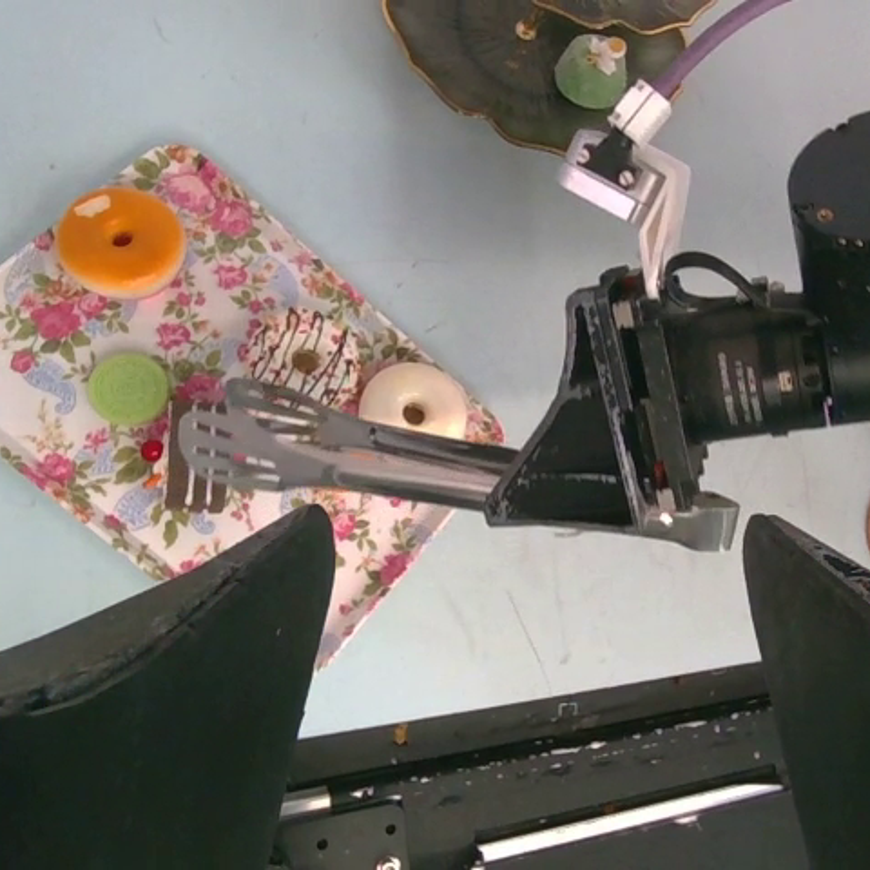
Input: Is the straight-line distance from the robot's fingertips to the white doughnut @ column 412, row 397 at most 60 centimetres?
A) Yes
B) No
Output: A) Yes
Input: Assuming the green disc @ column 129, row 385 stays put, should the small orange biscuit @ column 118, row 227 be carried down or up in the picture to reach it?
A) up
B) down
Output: B) down
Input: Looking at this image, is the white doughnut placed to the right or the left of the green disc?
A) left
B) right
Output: B) right
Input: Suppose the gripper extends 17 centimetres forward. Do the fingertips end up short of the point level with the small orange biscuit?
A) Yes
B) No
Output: A) Yes
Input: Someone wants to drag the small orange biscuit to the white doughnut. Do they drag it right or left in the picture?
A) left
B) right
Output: B) right
